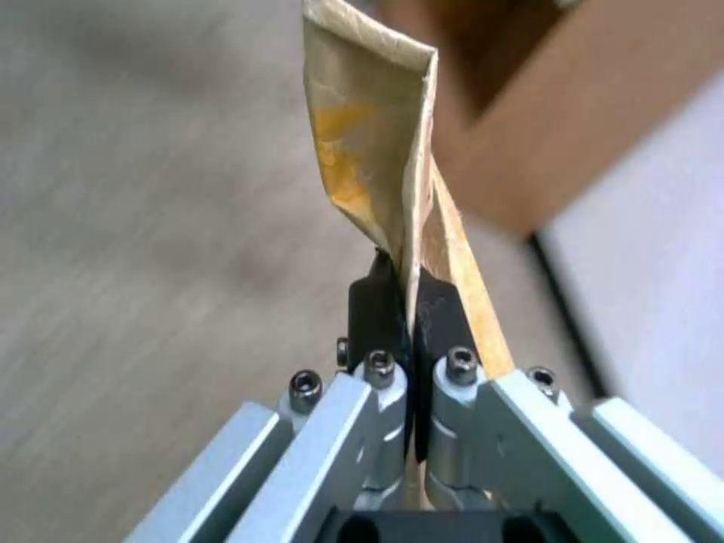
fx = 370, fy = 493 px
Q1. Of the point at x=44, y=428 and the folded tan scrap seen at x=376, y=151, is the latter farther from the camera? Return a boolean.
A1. False

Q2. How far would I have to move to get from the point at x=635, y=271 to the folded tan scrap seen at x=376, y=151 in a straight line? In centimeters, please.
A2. 69.4 centimeters.

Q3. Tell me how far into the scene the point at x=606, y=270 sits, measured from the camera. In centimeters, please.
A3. 67.1 centimeters.

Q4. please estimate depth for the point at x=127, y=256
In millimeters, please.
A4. 264 millimeters.

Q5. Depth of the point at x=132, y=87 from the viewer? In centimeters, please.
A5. 32.8 centimeters.

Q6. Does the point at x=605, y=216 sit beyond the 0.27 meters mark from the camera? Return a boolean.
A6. True

